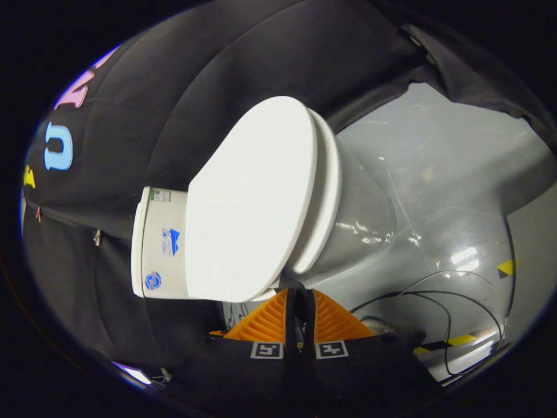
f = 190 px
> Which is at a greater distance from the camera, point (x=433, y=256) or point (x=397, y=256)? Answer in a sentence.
Seen from the camera, of point (x=433, y=256) and point (x=397, y=256) the further one is point (x=397, y=256).
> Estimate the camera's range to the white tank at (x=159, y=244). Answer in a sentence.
The image puts the white tank at (x=159, y=244) at a depth of 43.1 cm.
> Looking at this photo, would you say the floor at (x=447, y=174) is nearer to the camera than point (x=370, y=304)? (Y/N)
Y
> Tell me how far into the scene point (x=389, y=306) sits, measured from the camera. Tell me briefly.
The camera is separated from point (x=389, y=306) by 30.7 cm.
